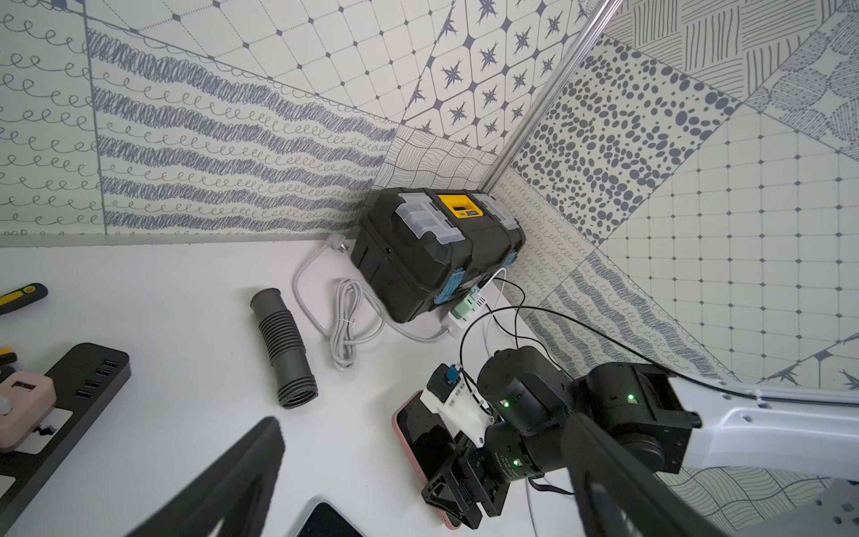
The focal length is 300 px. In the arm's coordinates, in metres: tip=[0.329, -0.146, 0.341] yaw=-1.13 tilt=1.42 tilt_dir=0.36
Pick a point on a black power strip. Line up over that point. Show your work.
Black power strip: at (70, 394)
Spot straight below the gripper: below the image
Offset right in the image ≈ -0.218 m
Offset up in the image ≈ 0.110 m
Image right, in the arm's axes = (cos(yaw), sin(yaw)) = (cos(-1.13), sin(-1.13)) = (0.427, -0.904)
Image up, in the arm's axes = (-sin(yaw), cos(yaw)) = (0.904, 0.427)
Move = offset right · image right + offset up · image up = -0.218 · (0.427, -0.904) + 0.110 · (0.904, 0.427) = (0.006, 0.244) m
New position = tip + move = (0.329, -0.146) + (0.006, 0.244) = (0.335, 0.098) m
Length of the move = √(0.006² + 0.244²) = 0.244 m
Lined up before the move (within 0.02 m)? 0.244 ≥ 0.02, so no
